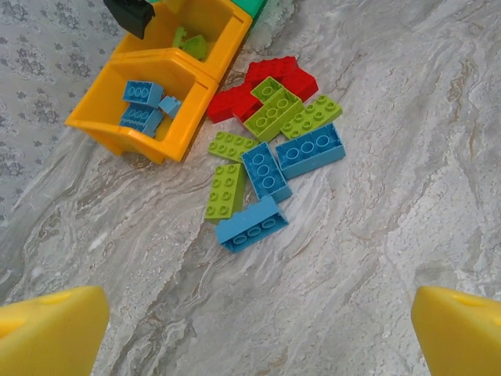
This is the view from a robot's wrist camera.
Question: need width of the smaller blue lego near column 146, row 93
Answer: Just about 1.3 inches.

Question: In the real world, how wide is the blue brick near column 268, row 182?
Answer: It measures about 1.2 inches.

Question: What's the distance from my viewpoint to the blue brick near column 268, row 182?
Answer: Close to 12.3 inches.

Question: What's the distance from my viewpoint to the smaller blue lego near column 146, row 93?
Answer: Roughly 16.5 inches.

